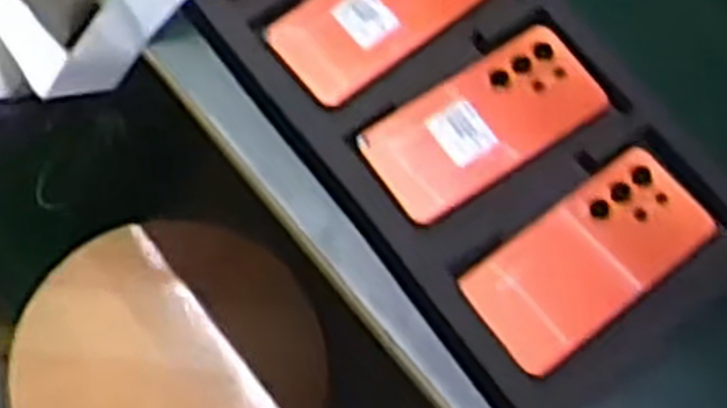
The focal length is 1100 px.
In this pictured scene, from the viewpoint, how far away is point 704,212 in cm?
78.3

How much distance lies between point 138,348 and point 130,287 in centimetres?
5.8

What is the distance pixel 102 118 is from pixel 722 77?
633mm

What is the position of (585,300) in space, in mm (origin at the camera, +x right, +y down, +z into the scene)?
(151, 66, 776)

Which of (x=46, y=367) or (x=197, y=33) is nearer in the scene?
(x=197, y=33)

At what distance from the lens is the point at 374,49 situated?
80.5cm

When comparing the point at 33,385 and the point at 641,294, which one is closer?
the point at 641,294

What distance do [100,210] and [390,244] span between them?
20.73 inches

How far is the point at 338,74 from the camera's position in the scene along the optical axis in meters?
0.795

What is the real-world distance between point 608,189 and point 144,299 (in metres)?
0.447

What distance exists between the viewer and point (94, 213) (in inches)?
46.56

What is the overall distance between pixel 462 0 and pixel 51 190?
0.547 m

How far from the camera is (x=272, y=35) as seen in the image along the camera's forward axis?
2.648ft

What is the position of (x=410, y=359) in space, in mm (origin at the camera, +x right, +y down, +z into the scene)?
(31, 105, 755)

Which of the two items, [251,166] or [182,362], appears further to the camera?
[182,362]

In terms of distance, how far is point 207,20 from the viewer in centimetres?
79.8

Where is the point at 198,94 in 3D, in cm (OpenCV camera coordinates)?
(-12.2, -8.2, 81.0)

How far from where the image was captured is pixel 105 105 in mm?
1140

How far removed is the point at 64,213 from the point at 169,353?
263 millimetres

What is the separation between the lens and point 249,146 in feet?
2.619

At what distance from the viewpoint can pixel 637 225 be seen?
77.7 centimetres
